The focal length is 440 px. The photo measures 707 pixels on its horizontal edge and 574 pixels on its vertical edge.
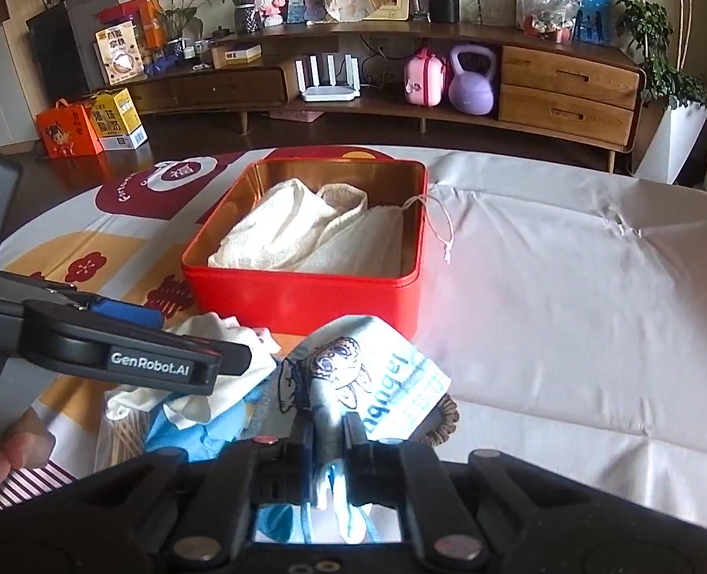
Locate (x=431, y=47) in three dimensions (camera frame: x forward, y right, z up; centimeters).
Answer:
(148.3, 30.1, 90.9)

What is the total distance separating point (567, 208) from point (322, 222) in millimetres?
276

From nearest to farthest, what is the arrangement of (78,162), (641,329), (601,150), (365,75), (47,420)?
(47,420) < (641,329) < (601,150) < (365,75) < (78,162)

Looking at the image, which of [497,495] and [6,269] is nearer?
[497,495]

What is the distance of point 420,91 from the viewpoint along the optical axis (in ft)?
4.934

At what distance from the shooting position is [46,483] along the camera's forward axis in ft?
0.783

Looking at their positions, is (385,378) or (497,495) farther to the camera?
(385,378)

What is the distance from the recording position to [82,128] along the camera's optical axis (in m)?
1.896

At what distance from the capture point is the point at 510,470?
0.258 ft

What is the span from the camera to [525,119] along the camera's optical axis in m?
1.415

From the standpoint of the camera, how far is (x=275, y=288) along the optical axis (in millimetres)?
304

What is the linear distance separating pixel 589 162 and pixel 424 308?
1.522 meters

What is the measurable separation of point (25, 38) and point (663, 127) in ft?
10.811

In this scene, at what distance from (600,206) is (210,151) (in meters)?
1.676

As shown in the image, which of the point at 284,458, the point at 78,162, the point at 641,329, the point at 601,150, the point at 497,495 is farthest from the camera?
the point at 78,162

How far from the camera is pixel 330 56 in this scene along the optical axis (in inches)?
64.77

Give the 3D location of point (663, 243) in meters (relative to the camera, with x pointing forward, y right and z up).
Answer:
(0.384, 0.328, 0.052)

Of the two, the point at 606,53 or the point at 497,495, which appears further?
the point at 606,53

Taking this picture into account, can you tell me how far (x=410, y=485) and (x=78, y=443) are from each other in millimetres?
295

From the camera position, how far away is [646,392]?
272 mm

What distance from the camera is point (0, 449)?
14.2cm

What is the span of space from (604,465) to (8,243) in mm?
742

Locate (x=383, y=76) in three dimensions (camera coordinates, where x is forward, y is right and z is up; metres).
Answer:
(1.781, 0.139, 0.920)
